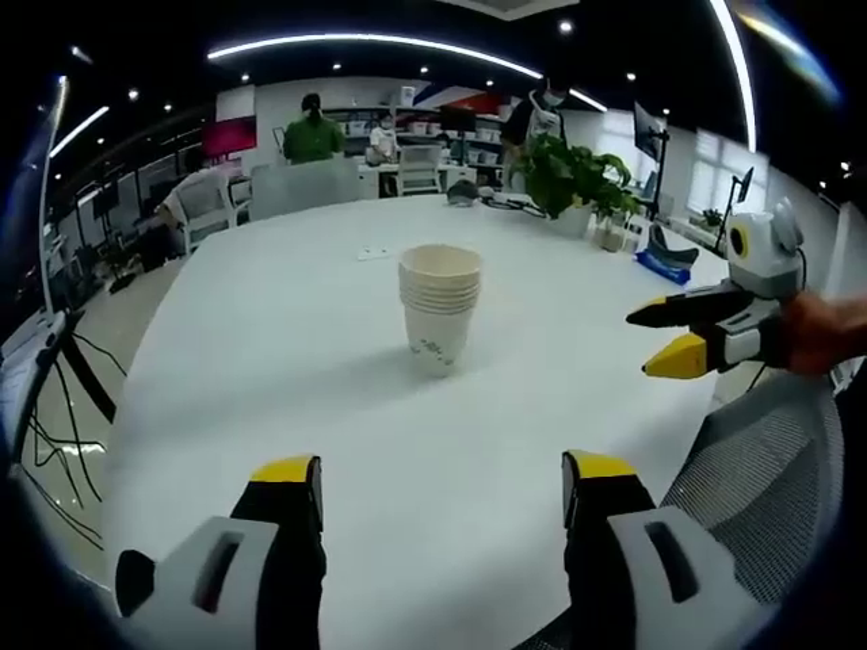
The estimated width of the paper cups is 6.1 cm.
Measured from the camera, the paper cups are 23.8 cm away.
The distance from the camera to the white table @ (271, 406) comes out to 24.8 cm.
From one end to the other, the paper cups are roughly 13.2 cm.
